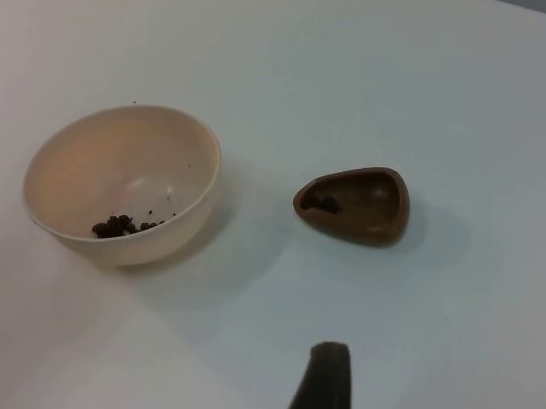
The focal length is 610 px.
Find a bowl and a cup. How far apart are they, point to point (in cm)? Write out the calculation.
Bowl: at (123, 182), depth ≈ 52.7 cm
Cup: at (353, 204), depth ≈ 50.7 cm
Offset across the image ≈ 19.9 cm
Depth offset = 52.7 - 50.7 = 2.0 cm
Total distance = √(offset across the image² + depth offset²) = √(19.9² + 2.0²) = 20.0 cm
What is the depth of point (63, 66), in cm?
66.4
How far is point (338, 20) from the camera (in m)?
0.71
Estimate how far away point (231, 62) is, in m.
0.66
